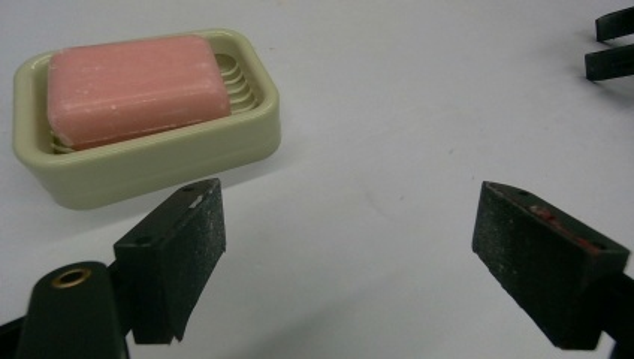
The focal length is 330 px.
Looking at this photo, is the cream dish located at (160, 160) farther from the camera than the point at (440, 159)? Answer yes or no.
no

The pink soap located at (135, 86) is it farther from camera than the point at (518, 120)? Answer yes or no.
no

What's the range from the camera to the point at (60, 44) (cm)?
22.5 cm

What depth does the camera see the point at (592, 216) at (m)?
0.195 m

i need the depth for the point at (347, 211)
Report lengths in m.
0.176 m

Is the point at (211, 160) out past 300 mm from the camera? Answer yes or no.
no

